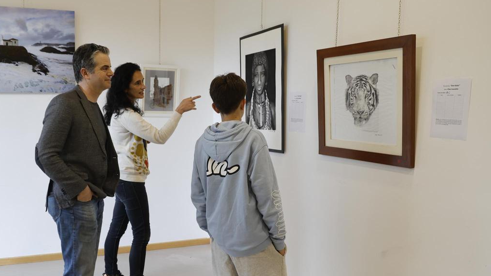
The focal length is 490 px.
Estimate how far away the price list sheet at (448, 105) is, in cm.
230.9
